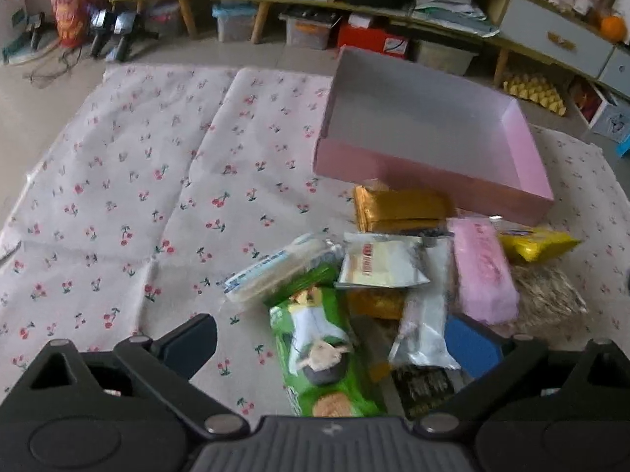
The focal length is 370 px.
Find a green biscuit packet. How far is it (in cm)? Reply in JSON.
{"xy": [327, 382], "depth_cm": 19.5}
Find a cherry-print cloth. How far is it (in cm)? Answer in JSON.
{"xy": [179, 174], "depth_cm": 32.4}
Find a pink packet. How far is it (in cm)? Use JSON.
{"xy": [488, 293], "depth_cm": 22.6}
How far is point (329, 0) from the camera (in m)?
0.938
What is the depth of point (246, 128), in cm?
37.1
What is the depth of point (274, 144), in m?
0.361
